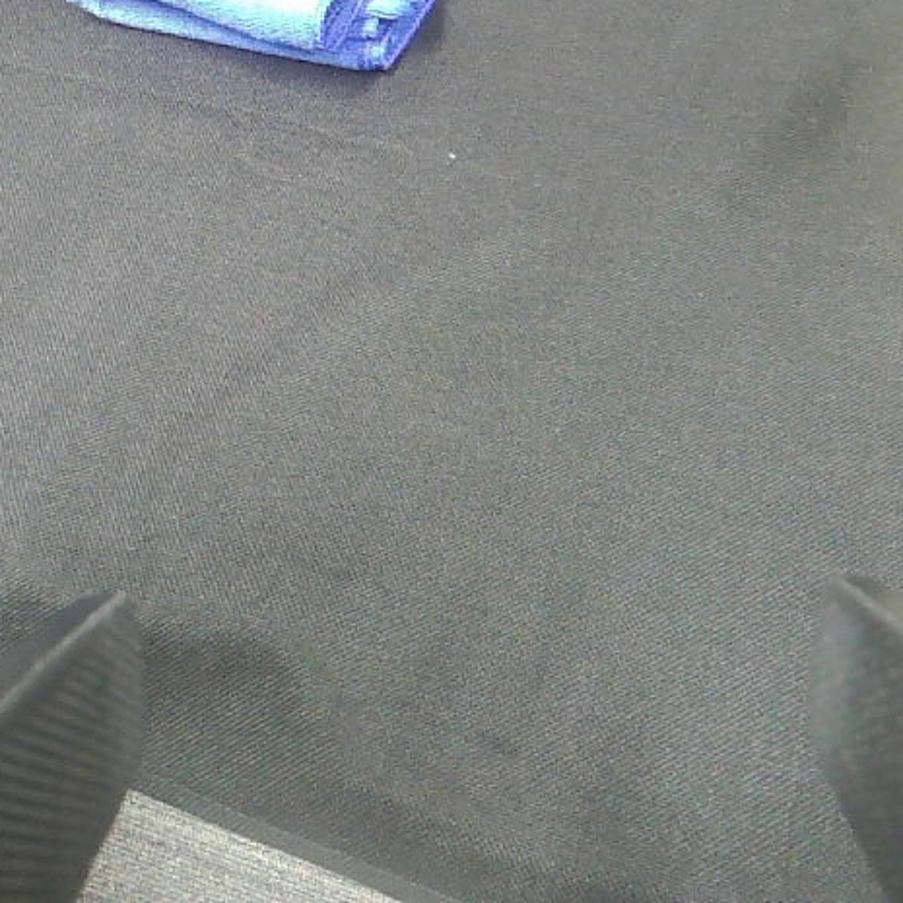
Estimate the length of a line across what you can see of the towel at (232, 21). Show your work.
Physical span ≈ 16.2 cm
Endpoints: (109, 21), (424, 21)
Span in the image = 424 - 109 = 315 px
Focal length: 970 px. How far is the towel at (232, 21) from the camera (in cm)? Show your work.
Distance = focal length · physical span / span in the image = 970 · 16.2 / 315 = 49.9 cm
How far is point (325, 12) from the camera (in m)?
0.455
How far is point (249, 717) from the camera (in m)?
0.336
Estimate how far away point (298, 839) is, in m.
0.316
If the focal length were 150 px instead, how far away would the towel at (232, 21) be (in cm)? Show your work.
Distance = focal length · physical span / span in the image = 150 · 16.2 / 315 = 7.7 cm
